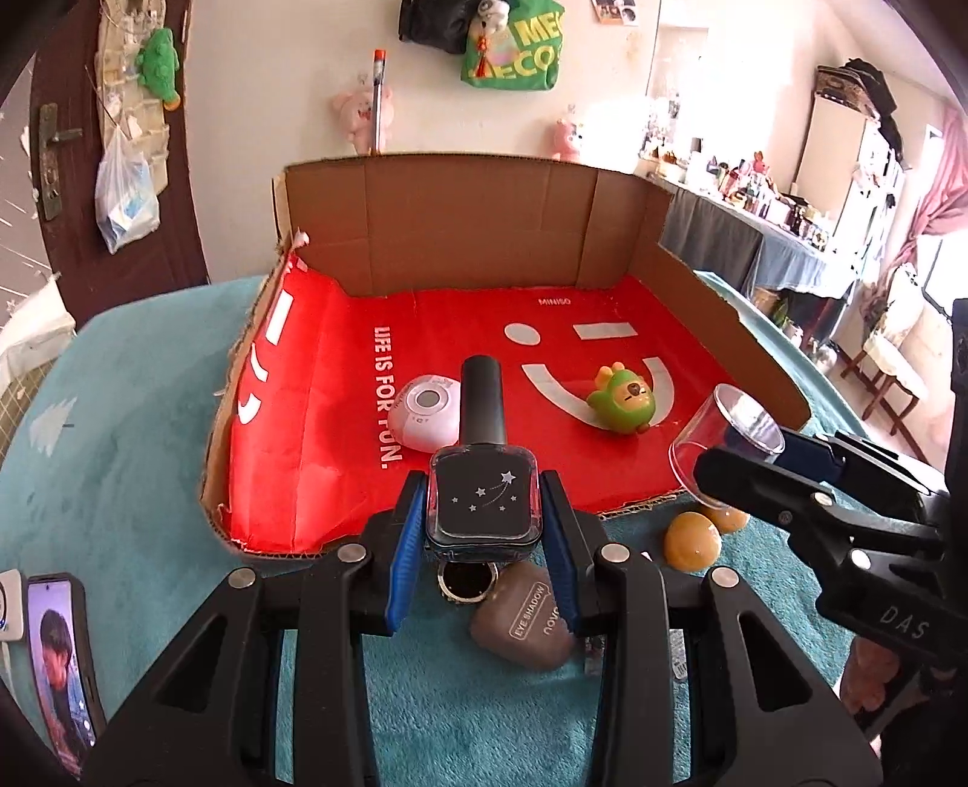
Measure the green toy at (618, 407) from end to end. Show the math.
Real size ≈ 4.2 cm
Endpoints: (609, 430), (634, 372)
Apparent size = √((634 - 609)² + (430 - 372)²) = 63 px
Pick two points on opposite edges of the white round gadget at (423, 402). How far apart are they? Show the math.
Real size ≈ 4.9 cm
Endpoints: (422, 452), (425, 374)
Apparent size = √((425 - 422)² + (452 - 374)²) = 78 px
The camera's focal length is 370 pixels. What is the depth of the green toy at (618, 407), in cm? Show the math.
Distance = focal length · real size / apparent size = 370 · 4.2 / 63 = 24.7 cm
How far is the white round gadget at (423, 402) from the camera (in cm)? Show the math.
Distance = focal length · real size / apparent size = 370 · 4.9 / 78 = 23.2 cm
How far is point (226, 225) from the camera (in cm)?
107.9
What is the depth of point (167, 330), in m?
0.290
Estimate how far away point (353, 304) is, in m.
0.333
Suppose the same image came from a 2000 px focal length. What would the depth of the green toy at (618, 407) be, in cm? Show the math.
Distance = focal length · real size / apparent size = 2000 · 4.2 / 63 = 133.3 cm
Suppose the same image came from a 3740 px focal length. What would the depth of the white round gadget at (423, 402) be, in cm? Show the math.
Distance = focal length · real size / apparent size = 3740 · 4.9 / 78 = 234.9 cm
